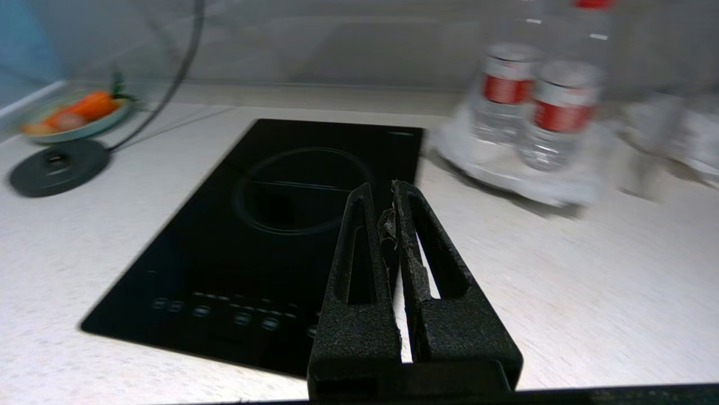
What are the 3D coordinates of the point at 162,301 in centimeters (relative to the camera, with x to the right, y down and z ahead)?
(-20.8, 10.3, 37.4)

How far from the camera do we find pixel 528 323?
330mm

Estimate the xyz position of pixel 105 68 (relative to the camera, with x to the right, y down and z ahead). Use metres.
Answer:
(-0.541, -0.283, 0.753)

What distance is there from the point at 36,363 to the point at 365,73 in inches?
22.68

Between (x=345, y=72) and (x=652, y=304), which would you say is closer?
(x=652, y=304)

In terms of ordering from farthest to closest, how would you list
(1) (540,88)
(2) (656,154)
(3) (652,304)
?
(2) (656,154), (1) (540,88), (3) (652,304)

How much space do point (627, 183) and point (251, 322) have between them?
487 millimetres

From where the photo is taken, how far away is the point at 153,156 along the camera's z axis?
589 mm

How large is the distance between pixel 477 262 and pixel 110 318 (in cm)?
38.4

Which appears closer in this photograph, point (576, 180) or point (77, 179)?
point (576, 180)

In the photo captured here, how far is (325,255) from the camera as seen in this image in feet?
1.34

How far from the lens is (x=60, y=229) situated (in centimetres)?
46.9

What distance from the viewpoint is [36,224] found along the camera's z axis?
479mm

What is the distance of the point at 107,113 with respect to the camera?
2.205ft

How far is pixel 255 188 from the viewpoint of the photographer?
1.665 feet

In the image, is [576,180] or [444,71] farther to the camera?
[444,71]

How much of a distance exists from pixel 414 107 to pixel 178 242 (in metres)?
0.43

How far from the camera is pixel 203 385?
0.31 m

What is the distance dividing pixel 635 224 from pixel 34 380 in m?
0.63

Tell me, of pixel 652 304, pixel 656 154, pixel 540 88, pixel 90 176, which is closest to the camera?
pixel 652 304

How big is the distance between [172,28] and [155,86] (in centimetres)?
13.8

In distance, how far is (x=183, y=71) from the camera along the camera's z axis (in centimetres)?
71.1

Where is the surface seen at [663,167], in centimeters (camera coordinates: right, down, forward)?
(40.9, -4.8, 48.3)
